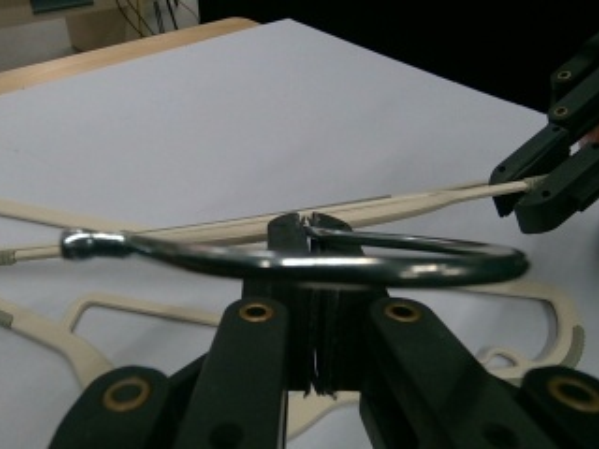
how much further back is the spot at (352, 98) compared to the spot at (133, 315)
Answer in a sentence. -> The spot at (352, 98) is more remote from the camera than the spot at (133, 315) by 23.0 cm.
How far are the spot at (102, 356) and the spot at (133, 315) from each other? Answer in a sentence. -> The 3D distance between the spot at (102, 356) and the spot at (133, 315) comes to 2.7 cm.
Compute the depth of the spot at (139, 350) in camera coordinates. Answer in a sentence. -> Measured from the camera, the spot at (139, 350) is 19.7 cm away.
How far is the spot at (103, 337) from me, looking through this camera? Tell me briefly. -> The depth of the spot at (103, 337) is 19.9 cm.
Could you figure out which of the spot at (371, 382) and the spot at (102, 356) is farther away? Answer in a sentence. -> Checking the spot at (371, 382) against the spot at (102, 356), the farther from the camera turns out to be the spot at (102, 356).
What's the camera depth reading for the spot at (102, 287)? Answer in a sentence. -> The estimated depth of the spot at (102, 287) from the camera is 22.1 cm.
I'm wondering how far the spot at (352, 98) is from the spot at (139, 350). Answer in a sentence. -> Measured point to point, the spot at (139, 350) and the spot at (352, 98) are 34.4 cm apart.
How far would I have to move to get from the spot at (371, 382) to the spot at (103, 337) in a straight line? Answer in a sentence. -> The distance from the spot at (371, 382) to the spot at (103, 337) is 16.9 cm.
